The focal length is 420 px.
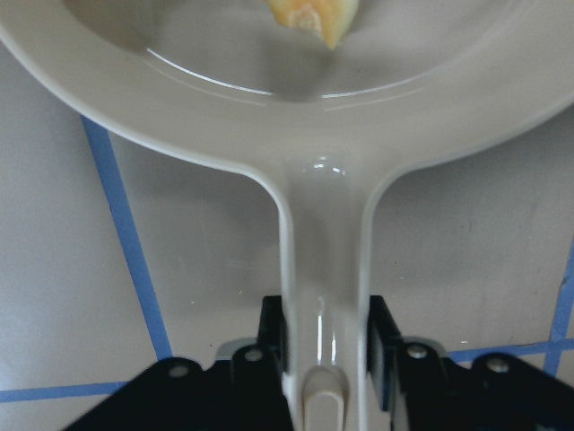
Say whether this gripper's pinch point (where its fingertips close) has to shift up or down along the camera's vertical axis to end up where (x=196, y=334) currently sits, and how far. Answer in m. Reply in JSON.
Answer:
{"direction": "down", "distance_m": 0.030}

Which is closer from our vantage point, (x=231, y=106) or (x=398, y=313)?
(x=231, y=106)

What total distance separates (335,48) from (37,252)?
0.177 metres

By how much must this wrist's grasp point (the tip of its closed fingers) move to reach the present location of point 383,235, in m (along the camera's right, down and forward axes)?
(0.035, -0.028, 0.058)

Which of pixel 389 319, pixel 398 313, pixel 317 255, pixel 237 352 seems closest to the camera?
pixel 237 352

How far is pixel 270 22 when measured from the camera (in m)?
0.169

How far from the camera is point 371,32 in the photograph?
17.1 cm

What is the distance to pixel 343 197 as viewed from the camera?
0.153 metres

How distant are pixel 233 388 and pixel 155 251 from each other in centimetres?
14.3

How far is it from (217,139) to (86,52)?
5.9 centimetres

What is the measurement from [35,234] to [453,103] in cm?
20.4

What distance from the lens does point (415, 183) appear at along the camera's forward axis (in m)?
0.205

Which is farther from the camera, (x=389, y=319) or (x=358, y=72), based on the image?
(x=358, y=72)

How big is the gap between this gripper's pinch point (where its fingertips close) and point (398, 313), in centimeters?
9.6

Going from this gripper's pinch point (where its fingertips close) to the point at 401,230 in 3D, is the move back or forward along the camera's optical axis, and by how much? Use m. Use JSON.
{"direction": "forward", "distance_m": 0.057}

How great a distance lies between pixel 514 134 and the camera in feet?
0.453

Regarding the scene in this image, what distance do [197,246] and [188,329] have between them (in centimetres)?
5.6

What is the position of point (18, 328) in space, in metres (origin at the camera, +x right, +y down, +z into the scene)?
(-0.155, 0.064, 0.234)

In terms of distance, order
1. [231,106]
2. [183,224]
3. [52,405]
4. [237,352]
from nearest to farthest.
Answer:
1. [237,352]
2. [231,106]
3. [183,224]
4. [52,405]

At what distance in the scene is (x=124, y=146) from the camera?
19.1 centimetres

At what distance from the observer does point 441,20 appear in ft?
0.556

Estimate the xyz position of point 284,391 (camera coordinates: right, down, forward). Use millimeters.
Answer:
(-3, 65, 155)

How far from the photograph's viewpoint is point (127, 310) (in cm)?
23.2

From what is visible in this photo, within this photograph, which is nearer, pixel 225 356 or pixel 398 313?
pixel 225 356

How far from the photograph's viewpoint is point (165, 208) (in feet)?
0.675

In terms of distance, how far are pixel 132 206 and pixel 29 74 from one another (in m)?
0.070

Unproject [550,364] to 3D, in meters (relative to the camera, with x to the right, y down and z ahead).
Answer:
(0.161, 0.094, 0.263)
